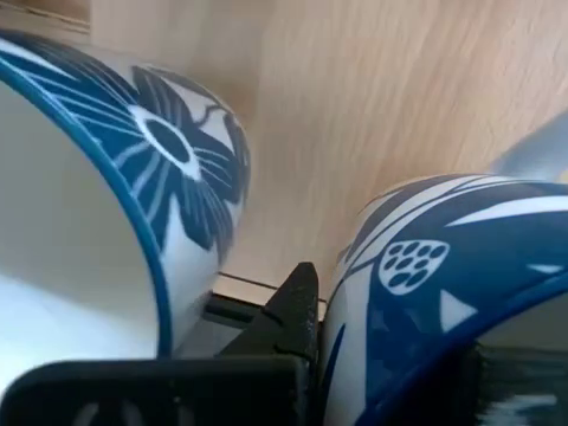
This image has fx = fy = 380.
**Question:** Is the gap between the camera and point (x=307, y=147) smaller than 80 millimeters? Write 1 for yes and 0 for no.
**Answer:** 0

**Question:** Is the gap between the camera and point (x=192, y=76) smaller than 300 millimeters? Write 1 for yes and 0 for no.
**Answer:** 1

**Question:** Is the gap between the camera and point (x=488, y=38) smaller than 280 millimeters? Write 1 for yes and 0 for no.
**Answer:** 1

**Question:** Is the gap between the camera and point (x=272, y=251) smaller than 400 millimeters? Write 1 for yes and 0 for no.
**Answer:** 1

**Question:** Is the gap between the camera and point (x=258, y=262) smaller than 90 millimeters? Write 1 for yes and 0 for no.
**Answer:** 0

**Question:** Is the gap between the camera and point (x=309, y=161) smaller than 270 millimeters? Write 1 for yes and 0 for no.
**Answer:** 1

